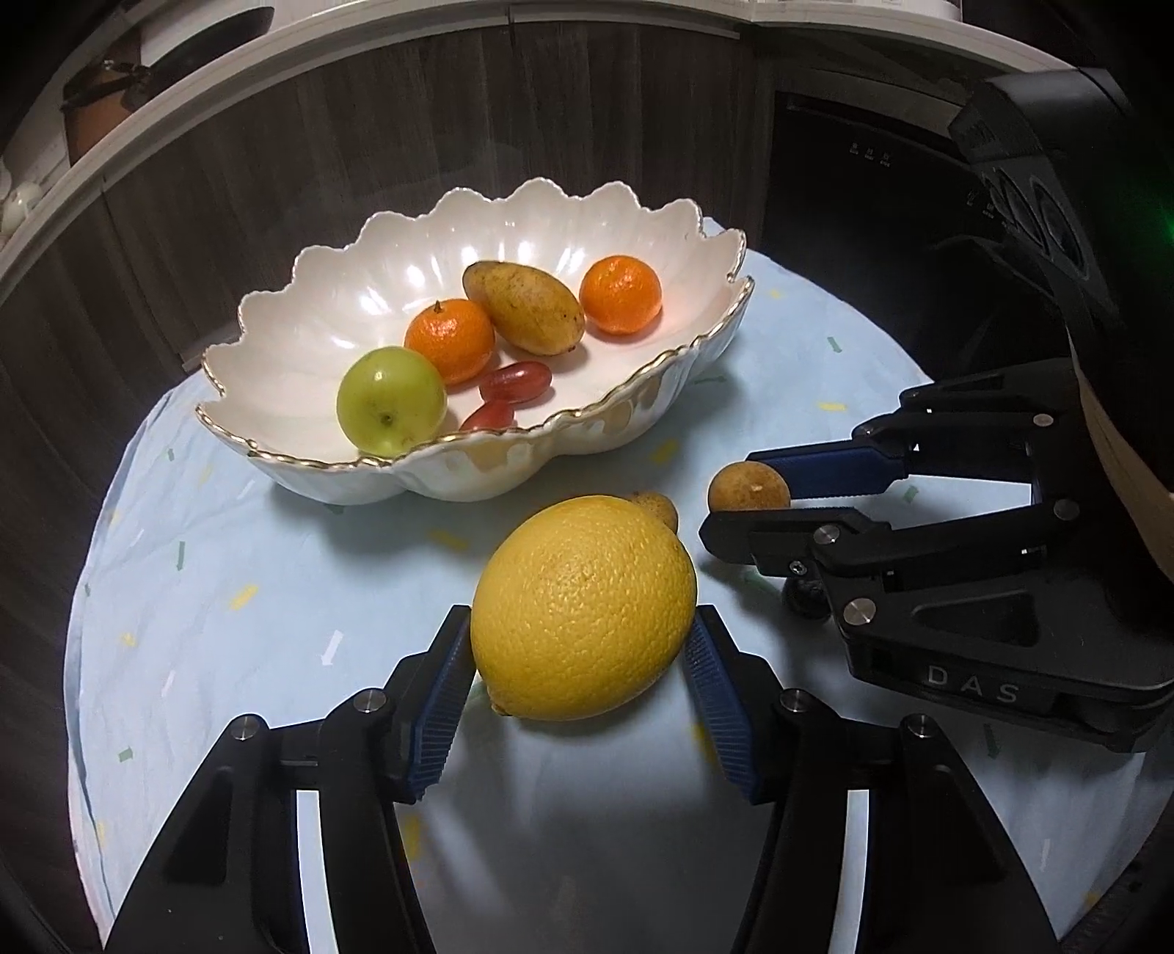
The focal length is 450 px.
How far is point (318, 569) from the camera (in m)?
0.161
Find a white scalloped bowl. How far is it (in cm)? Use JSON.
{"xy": [348, 303], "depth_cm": 25.3}
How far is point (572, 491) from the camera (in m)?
0.176
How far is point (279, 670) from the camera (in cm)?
13.3
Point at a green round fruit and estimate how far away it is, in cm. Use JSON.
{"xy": [393, 398], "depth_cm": 16.1}
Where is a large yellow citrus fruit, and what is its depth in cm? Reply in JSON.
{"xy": [585, 604], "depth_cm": 9.0}
